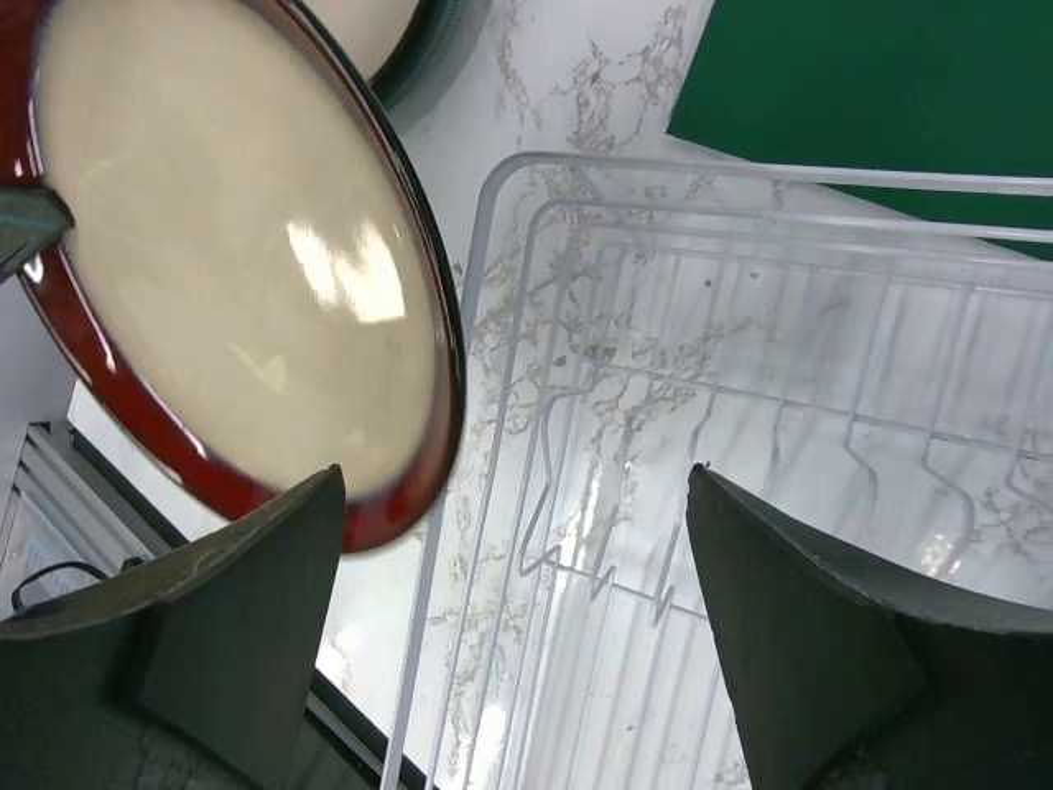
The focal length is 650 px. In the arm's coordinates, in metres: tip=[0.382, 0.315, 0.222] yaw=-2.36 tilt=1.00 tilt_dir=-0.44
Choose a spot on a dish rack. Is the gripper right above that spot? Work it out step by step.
Dish rack: at (736, 316)
Where the gripper would land: (709, 451)
Error right in the picture: about 0.017 m
Error up in the picture: about 0.068 m
Picture right, in the arm's axes = (cos(yaw), sin(yaw)) = (cos(-2.36), sin(-2.36)) = (-0.710, -0.704)
Picture up, in the arm's axes = (-sin(yaw), cos(yaw)) = (0.704, -0.710)
Move = error right * picture right + error up * picture up = 0.017 * (-0.710, -0.704) + 0.068 * (0.704, -0.710) = (0.036, -0.060) m
Target = tip + move = (0.382, 0.315) + (0.036, -0.060) = (0.418, 0.255) m
Distance to move = sqrt(0.036^2 + (-0.060)^2) = 0.070 m
Lined up (within 0.02 m)? 0.070 >= 0.02, so no
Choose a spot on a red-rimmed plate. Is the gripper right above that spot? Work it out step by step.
Red-rimmed plate: at (247, 295)
Where the gripper would land: (709, 451)
Error right in the picture: about -0.094 m
Error up in the picture: about 0.055 m
Picture right, in the arm's axes = (cos(yaw), sin(yaw)) = (cos(-2.36), sin(-2.36)) = (-0.710, -0.704)
Picture up, in the arm's axes = (-sin(yaw), cos(yaw)) = (0.704, -0.710)
Move = error right * picture right + error up * picture up = -0.094 * (-0.710, -0.704) + 0.055 * (0.704, -0.710) = (0.105, 0.027) m
Target = tip + move = (0.382, 0.315) + (0.105, 0.027) = (0.487, 0.342) m
Distance to move = sqrt(0.105^2 + 0.027^2) = 0.108 m
Lined up (within 0.02 m)? 0.108 >= 0.02, so no
